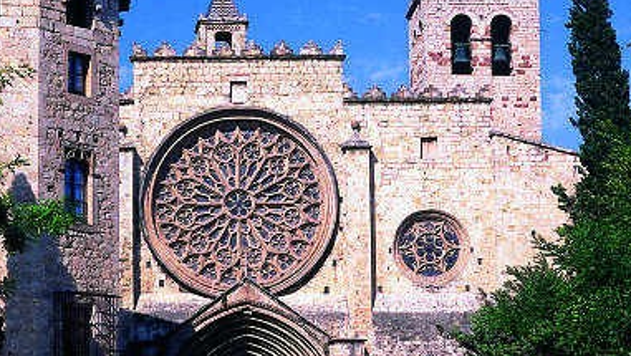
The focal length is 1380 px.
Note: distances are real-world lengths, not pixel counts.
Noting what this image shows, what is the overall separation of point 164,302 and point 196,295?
856 mm

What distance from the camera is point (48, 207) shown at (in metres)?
22.5

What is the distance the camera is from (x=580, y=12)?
35.0m

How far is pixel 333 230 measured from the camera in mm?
36665

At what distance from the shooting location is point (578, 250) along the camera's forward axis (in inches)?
985

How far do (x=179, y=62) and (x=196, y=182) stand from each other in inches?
132

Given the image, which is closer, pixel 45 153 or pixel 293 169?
pixel 45 153

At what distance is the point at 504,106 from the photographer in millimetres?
40506

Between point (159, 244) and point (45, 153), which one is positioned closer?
point (45, 153)

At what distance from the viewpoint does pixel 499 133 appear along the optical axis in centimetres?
3758

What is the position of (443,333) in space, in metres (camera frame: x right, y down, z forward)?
(3.21, 3.93, 35.26)

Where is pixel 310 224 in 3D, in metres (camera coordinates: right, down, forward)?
(-0.14, 1.23, 36.94)

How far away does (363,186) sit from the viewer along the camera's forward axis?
36.8 meters

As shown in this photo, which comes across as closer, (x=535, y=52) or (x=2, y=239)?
(x=2, y=239)

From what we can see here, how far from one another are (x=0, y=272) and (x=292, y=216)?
37.6 feet

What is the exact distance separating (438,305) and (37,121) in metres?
13.0

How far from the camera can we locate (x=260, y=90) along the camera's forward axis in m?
37.4

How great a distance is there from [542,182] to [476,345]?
24.8ft

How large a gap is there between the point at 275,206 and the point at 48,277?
1043 centimetres

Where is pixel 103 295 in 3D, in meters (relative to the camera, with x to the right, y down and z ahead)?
(-4.44, 2.47, 28.84)

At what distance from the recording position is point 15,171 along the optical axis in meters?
27.6
